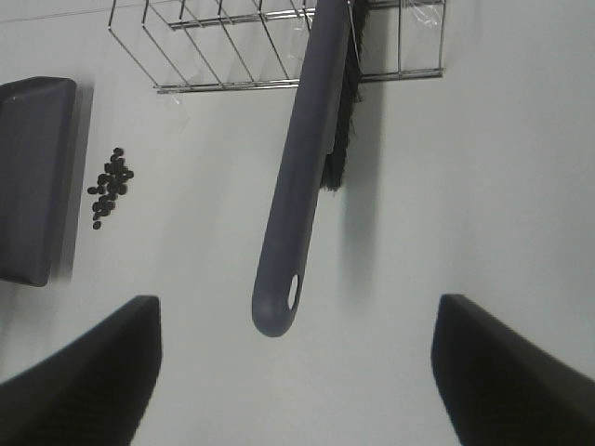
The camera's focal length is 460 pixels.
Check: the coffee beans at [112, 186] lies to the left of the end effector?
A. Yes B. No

A

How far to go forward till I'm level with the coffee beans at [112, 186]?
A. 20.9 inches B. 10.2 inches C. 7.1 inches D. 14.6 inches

D

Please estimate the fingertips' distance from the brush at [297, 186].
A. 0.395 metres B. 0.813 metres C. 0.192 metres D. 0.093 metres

C

